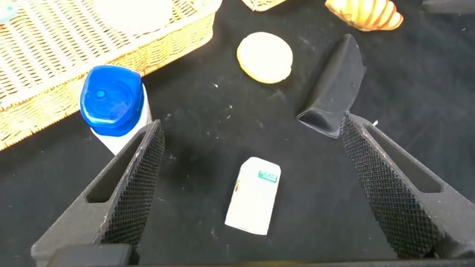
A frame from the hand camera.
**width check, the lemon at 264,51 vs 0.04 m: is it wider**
Yes.

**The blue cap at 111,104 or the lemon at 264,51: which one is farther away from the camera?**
The lemon.

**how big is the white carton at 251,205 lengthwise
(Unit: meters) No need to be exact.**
0.08 m.

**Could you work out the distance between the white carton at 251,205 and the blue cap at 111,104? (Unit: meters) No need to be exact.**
0.18 m.

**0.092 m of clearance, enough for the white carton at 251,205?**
Yes.

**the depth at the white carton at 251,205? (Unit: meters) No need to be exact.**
0.26 m.

